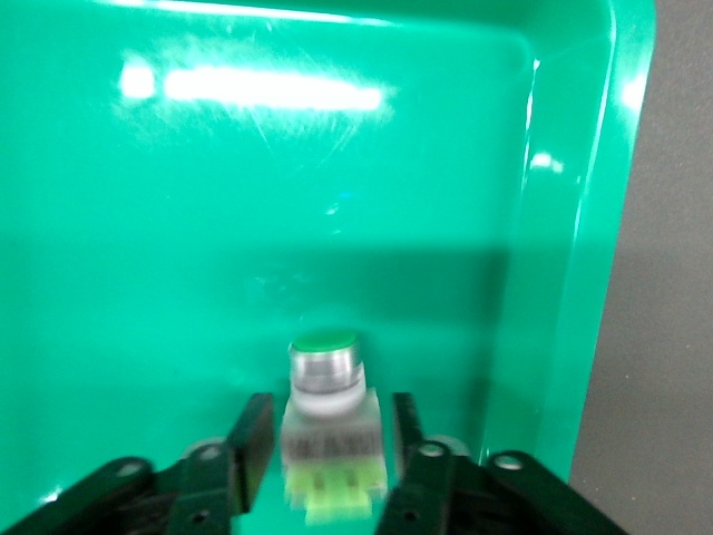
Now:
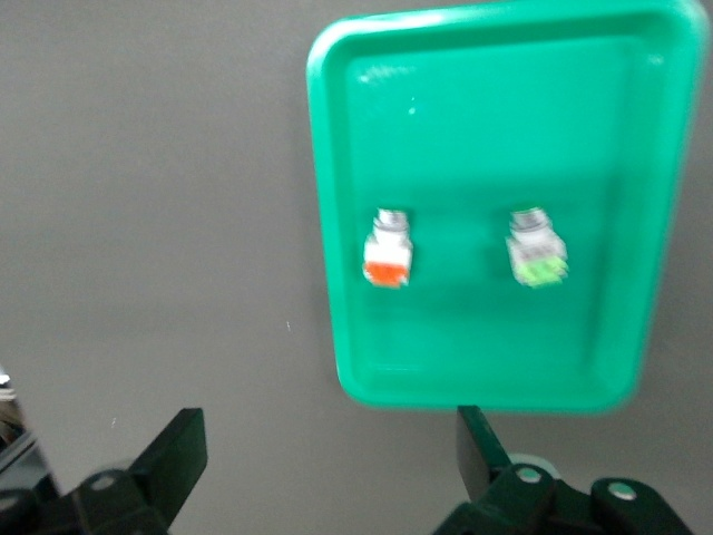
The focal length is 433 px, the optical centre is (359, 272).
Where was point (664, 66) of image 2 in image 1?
[574, 92]
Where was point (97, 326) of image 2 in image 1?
out of view
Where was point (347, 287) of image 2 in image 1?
out of view
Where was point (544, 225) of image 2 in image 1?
[351, 383]
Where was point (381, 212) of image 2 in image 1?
out of view
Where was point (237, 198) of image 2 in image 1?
out of view
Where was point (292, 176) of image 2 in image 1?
out of view
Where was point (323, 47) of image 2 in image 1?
out of view
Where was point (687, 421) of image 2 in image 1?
out of view
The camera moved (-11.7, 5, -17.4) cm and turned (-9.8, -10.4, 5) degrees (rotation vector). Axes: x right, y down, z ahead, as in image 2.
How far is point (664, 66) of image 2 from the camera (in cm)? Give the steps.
Same point in image 1: (574, 92)
Lens distortion: small
Corrected for the turn = (574, 92) rotated by (9.8, 10.4, -5) degrees = (689, -60)
Disparity in y = -60 − 66 = -126 px
Pixels from centre = -60 − 272 = -332 px
Depth = (focal length × move down − pixels from centre × move ahead) ÷ disparity = (433 × 5 − (-332) × (-17.4)) ÷ (-126) = (2165 − 5776.8) ÷ (-126) = -3611.8 ÷ (-126) = 28.7 cm
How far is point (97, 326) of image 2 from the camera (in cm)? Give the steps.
Same point in image 1: out of view, so can't triangulate
Depth ≈ 45.9 cm
